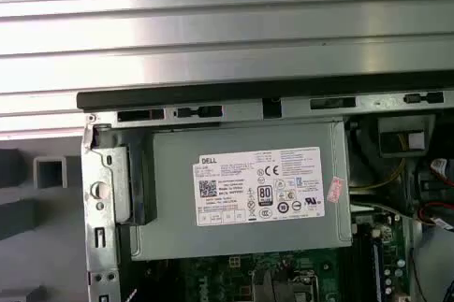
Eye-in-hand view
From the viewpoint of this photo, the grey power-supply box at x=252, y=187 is 8.8 in away.
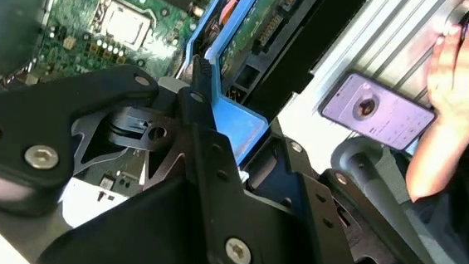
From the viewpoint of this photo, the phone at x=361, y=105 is 18.3 in away.
